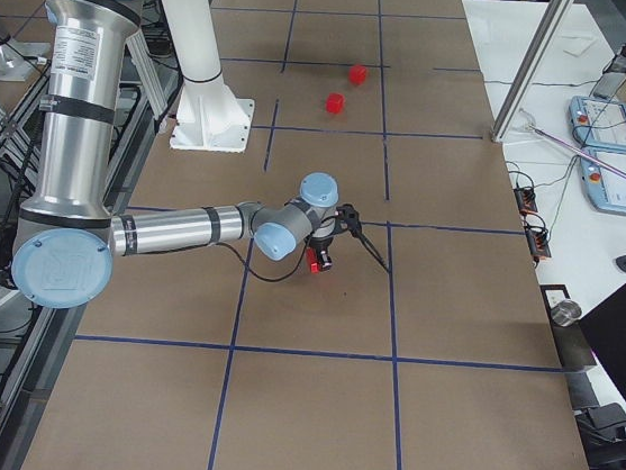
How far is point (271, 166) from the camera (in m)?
1.38
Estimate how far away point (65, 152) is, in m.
0.56
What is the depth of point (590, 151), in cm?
152.1
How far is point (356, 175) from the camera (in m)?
1.35
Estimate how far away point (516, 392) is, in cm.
96.1
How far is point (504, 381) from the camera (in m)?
0.98
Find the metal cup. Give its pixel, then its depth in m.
(565, 313), 1.085 m
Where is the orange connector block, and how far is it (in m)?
(525, 195), 1.387 m
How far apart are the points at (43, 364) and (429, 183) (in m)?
1.81
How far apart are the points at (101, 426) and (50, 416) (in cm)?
12.3
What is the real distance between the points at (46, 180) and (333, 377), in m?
0.72
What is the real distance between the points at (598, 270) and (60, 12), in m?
1.46
